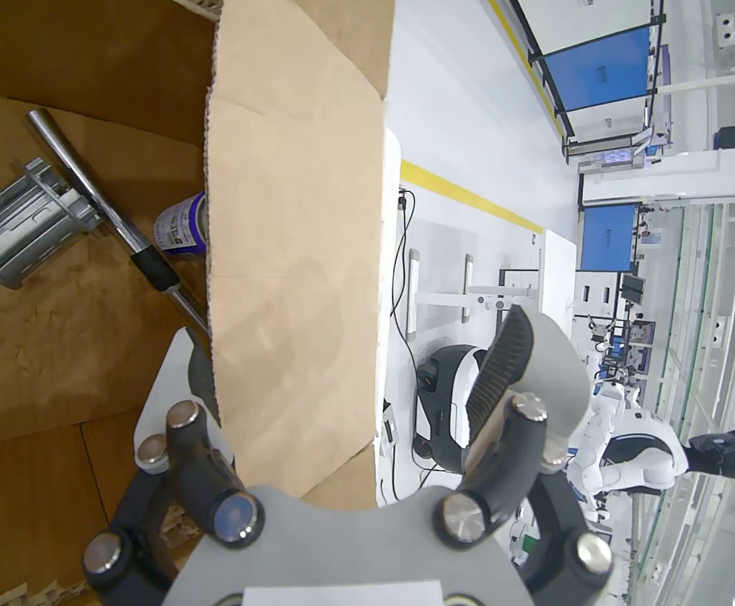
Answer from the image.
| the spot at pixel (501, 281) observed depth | 246 cm |
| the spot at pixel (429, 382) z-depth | 152 cm |
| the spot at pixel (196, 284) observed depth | 27 cm |
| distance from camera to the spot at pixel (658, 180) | 379 cm |
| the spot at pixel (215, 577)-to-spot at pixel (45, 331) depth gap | 15 cm |
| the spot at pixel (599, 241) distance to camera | 442 cm |
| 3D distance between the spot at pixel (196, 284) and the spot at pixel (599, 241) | 559 cm |
